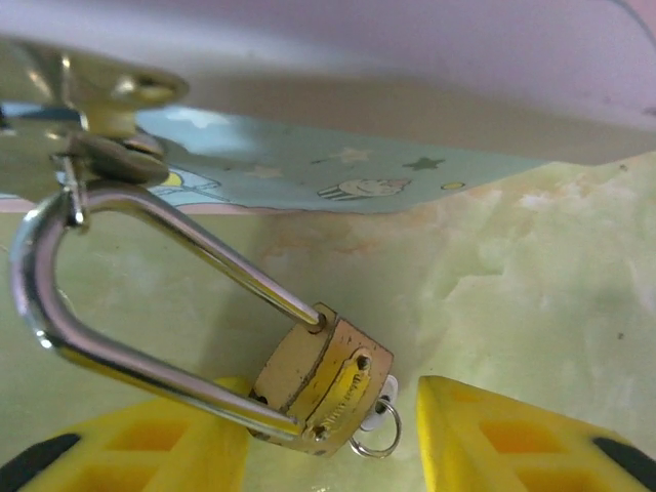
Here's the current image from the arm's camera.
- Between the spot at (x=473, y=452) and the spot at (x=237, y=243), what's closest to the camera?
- the spot at (x=473, y=452)
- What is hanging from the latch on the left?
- It is a padlock with a long metal shackle.
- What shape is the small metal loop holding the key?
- It is a round ring.
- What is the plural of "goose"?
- Geese
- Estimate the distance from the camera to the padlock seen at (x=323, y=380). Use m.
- 0.081 meters
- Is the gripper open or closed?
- The gripper is open, with a gap between its yellow fingers.
